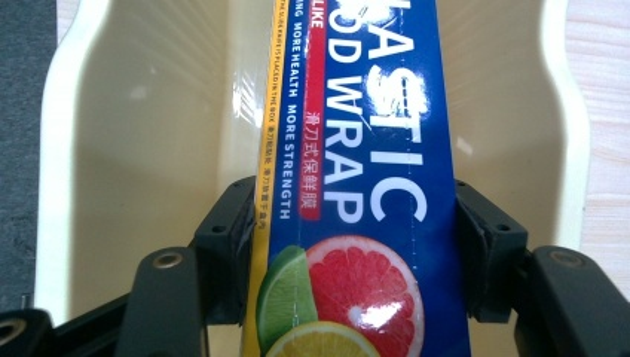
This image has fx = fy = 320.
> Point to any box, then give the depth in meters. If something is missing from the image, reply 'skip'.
(x=357, y=185), 0.088 meters
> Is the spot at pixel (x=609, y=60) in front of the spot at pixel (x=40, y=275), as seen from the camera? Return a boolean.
false
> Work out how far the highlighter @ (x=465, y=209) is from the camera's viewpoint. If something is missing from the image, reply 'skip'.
skip
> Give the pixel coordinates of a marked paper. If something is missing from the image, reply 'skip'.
skip
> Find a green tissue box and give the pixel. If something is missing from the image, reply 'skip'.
skip
